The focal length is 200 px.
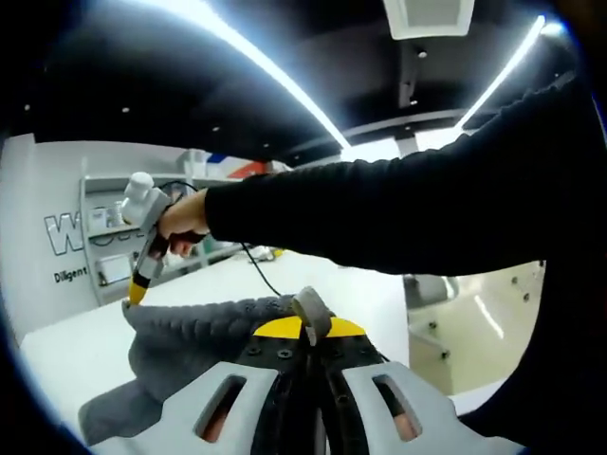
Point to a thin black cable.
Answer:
[259,270]

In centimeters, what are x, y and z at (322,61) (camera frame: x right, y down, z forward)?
(22.3, -231.0, 208.8)

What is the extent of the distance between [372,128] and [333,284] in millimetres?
5082

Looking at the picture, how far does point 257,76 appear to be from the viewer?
2.056 m

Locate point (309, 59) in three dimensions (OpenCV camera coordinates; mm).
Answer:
(36, -2250, 2000)

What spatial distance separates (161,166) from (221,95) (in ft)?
4.741

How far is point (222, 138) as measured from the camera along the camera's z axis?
324.6 centimetres

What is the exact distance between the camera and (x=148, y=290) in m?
0.797

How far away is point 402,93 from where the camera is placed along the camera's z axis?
3.022 metres

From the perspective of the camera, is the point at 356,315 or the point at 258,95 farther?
the point at 258,95

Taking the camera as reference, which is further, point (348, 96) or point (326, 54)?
point (348, 96)

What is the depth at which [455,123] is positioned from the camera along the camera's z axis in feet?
13.695

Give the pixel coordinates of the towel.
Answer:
(190, 336)

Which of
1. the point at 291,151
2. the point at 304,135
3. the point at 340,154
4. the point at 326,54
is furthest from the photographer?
the point at 340,154

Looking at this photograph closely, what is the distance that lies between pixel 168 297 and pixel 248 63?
8.296 feet

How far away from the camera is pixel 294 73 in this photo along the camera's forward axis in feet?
7.370

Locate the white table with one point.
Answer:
[66,346]

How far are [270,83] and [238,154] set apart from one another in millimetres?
2088

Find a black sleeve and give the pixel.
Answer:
(398, 209)

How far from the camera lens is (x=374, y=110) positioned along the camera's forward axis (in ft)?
12.615

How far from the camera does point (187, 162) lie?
2.296 m
